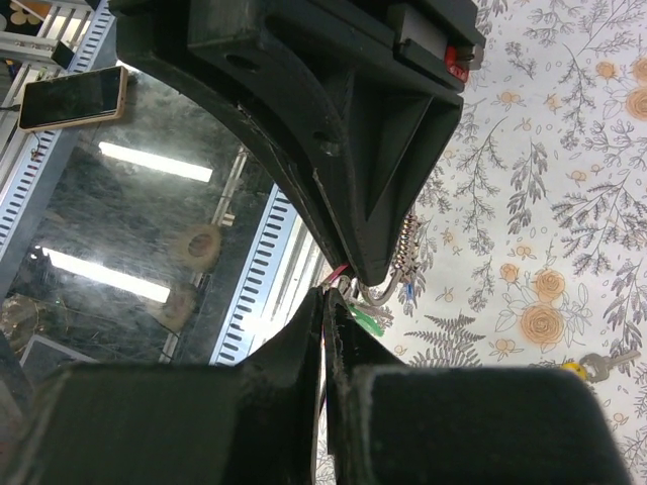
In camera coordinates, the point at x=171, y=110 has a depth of 20.7in.
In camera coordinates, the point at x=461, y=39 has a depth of 4.9in.
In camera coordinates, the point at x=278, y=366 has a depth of 3.0in.
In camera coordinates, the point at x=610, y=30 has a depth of 17.2in.
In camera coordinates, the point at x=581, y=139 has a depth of 16.3in.
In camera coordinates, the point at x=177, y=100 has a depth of 20.8in.
